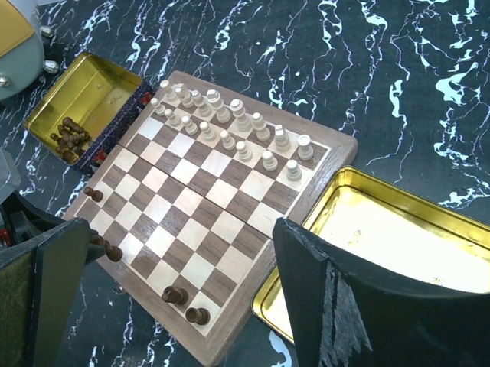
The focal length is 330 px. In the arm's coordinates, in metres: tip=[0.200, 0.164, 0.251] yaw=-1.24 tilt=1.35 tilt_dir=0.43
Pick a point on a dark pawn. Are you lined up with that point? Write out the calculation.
Dark pawn: pixel (174, 294)
Where the gripper would land if it went straight down: (273, 291)
Error right in the image: about -0.092 m
Error up in the image: about -0.001 m
Image right, in the arm's axes = (cos(yaw), sin(yaw)) = (cos(-1.24), sin(-1.24)) = (0.325, -0.946)
Image up, in the arm's axes = (-sin(yaw), cos(yaw)) = (0.946, 0.325)
Move = error right * image right + error up * image up = -0.092 * (0.325, -0.946) + (-0.001) * (0.946, 0.325) = (-0.031, 0.087) m
Target = tip + move = (0.200, 0.164) + (-0.031, 0.087) = (0.169, 0.251) m
Length of the move = sqrt((-0.031)^2 + 0.087^2) = 0.092 m
Lined up (within 0.02 m)? 0.092 >= 0.02, so no
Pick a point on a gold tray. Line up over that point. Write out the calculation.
Gold tray: pixel (429, 244)
Where the gripper would land if it went straight down: (273, 291)
Error right in the image: about 0.148 m
Error up in the image: about 0.035 m
Image right, in the arm's axes = (cos(yaw), sin(yaw)) = (cos(-1.24), sin(-1.24)) = (0.325, -0.946)
Image up, in the arm's axes = (-sin(yaw), cos(yaw)) = (0.946, 0.325)
Move = error right * image right + error up * image up = 0.148 * (0.325, -0.946) + 0.035 * (0.946, 0.325) = (0.081, -0.129) m
Target = tip + move = (0.200, 0.164) + (0.081, -0.129) = (0.281, 0.035) m
Length of the move = sqrt(0.081^2 + (-0.129)^2) = 0.152 m
Lined up already (within 0.02 m)? 0.152 >= 0.02, so no
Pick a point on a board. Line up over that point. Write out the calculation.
Board: pixel (190, 208)
Where the gripper would land if it went straight down: (273, 291)
Error right in the image: about -0.087 m
Error up in the image: about 0.102 m
Image right, in the arm's axes = (cos(yaw), sin(yaw)) = (cos(-1.24), sin(-1.24)) = (0.325, -0.946)
Image up, in the arm's axes = (-sin(yaw), cos(yaw)) = (0.946, 0.325)
Move = error right * image right + error up * image up = -0.087 * (0.325, -0.946) + 0.102 * (0.946, 0.325) = (0.068, 0.115) m
Target = tip + move = (0.200, 0.164) + (0.068, 0.115) = (0.268, 0.279) m
Length of the move = sqrt(0.068^2 + 0.115^2) = 0.134 m
Lined up already (within 0.02 m)? 0.134 >= 0.02, so no
